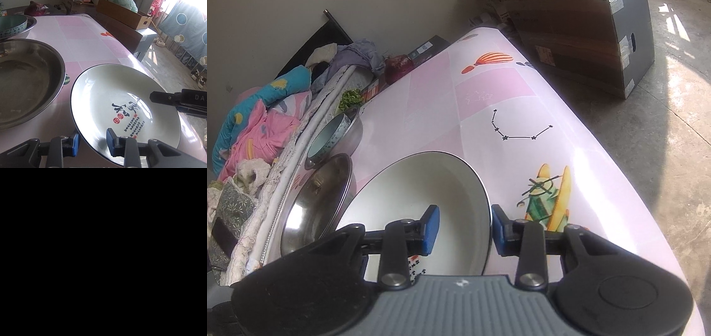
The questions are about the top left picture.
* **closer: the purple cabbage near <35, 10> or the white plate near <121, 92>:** the white plate
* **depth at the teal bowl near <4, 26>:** 25.2 centimetres
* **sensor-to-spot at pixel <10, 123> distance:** 11.1 centimetres
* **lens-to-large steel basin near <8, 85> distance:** 17.8 centimetres
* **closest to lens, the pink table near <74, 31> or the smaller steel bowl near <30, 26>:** the smaller steel bowl
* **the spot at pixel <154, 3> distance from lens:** 205.0 centimetres
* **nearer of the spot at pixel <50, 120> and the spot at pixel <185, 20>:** the spot at pixel <50, 120>
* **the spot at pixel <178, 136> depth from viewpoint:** 16.4 centimetres
